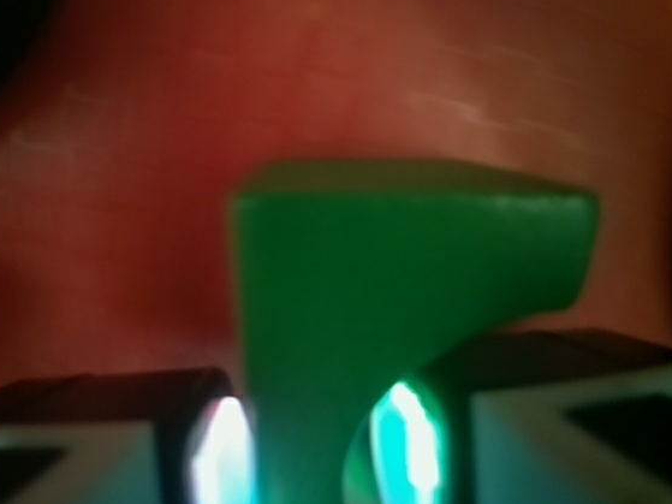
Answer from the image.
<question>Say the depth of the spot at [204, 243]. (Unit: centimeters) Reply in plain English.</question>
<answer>The camera sees the spot at [204, 243] at a depth of 6.9 cm.</answer>
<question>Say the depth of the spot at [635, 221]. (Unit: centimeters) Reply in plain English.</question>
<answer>The camera sees the spot at [635, 221] at a depth of 7.3 cm.</answer>
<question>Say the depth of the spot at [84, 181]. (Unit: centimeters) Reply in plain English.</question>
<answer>The camera sees the spot at [84, 181] at a depth of 6.4 cm.</answer>
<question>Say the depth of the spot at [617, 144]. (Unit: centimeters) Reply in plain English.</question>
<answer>The camera sees the spot at [617, 144] at a depth of 6.9 cm.</answer>
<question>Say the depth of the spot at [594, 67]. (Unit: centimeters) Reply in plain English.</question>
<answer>The camera sees the spot at [594, 67] at a depth of 6.4 cm.</answer>
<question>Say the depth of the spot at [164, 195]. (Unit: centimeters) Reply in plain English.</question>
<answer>The camera sees the spot at [164, 195] at a depth of 6.6 cm.</answer>
